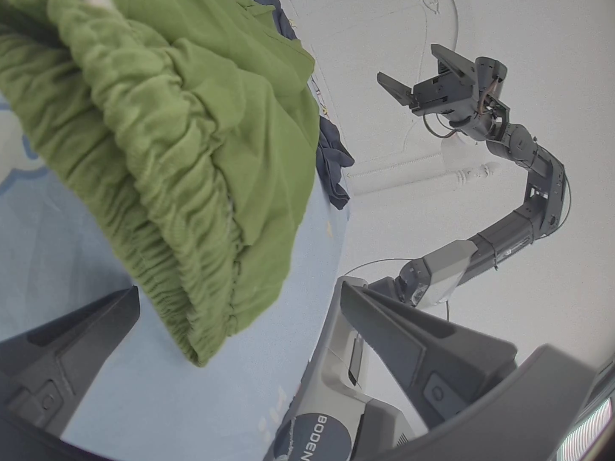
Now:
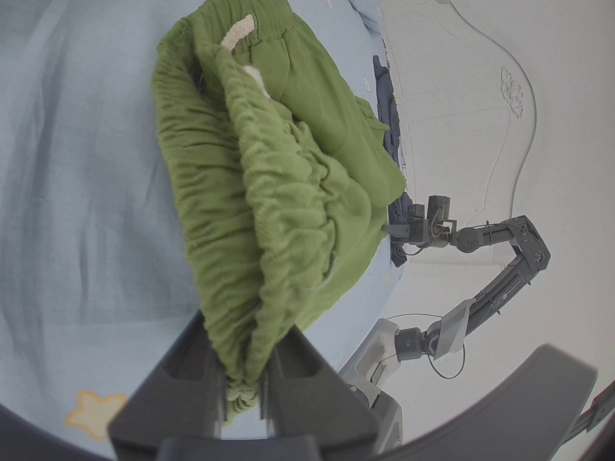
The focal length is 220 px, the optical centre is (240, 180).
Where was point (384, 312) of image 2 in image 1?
[341, 267]
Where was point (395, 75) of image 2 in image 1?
out of view
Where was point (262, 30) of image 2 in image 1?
moved
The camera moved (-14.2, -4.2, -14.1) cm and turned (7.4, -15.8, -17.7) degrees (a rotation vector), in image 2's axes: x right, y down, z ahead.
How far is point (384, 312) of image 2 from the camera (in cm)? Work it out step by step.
Same point in image 1: (341, 267)
Lens distortion: too large to triangulate
Depth ≈ 53.2 cm
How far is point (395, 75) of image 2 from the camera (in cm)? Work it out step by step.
Same point in image 1: out of view, so can't triangulate
Depth ≈ 88.1 cm
